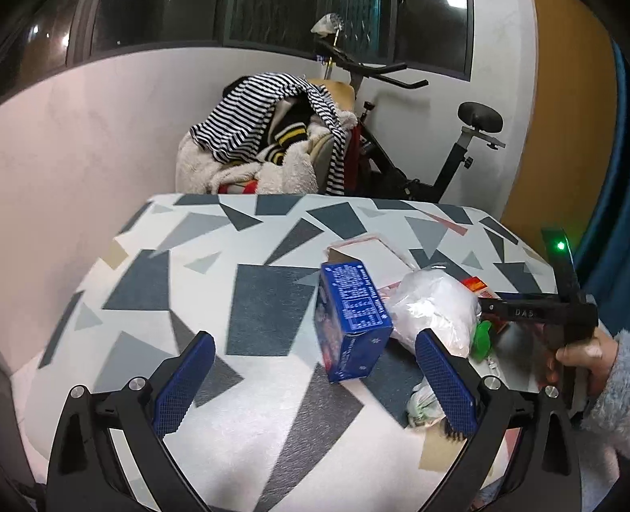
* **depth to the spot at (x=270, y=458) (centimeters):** 14
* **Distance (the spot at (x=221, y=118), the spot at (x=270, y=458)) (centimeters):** 94
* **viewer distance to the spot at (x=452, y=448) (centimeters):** 15
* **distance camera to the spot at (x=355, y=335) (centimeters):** 17
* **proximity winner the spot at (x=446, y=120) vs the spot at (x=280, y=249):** spot at (x=280, y=249)
